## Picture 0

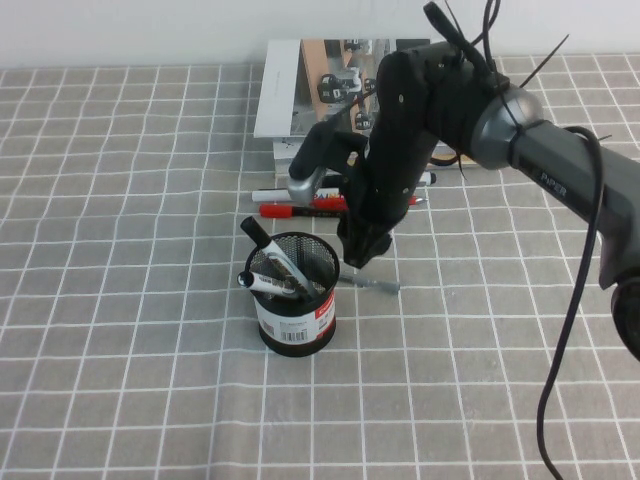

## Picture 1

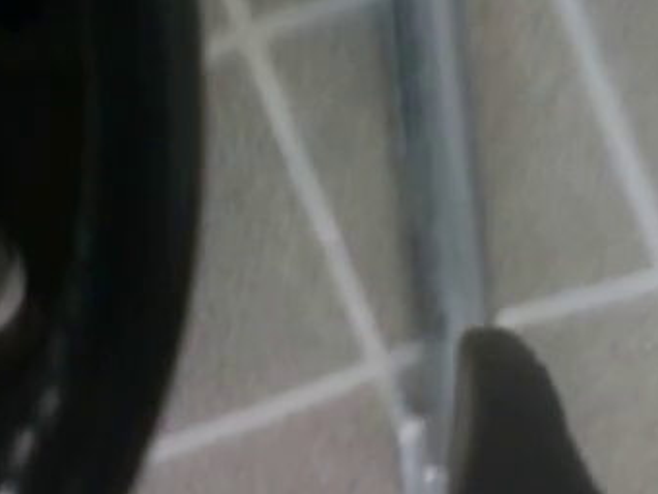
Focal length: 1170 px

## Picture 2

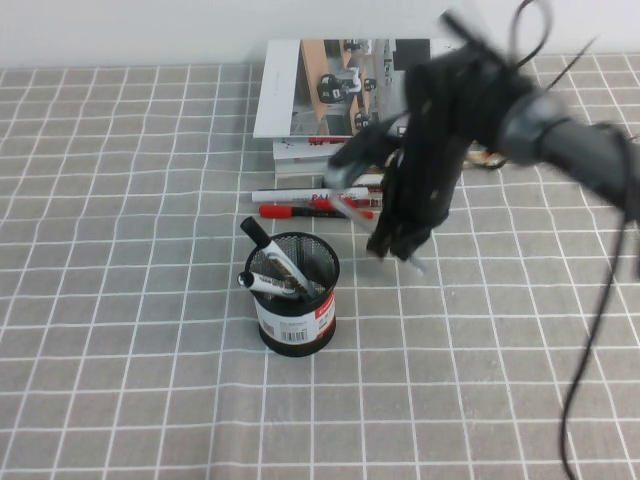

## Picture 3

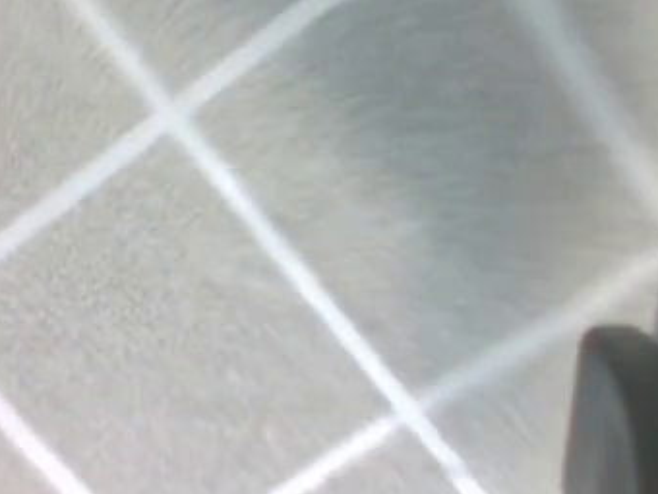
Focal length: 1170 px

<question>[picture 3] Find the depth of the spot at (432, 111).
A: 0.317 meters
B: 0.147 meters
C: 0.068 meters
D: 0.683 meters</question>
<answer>B</answer>
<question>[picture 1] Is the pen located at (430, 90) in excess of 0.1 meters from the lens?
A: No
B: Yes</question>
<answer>B</answer>
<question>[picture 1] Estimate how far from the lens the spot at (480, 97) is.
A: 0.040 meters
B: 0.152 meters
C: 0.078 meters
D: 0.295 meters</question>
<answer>B</answer>
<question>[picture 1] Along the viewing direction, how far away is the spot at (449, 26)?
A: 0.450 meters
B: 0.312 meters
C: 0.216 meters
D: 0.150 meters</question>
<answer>D</answer>
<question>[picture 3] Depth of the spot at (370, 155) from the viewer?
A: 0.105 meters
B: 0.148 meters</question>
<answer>B</answer>
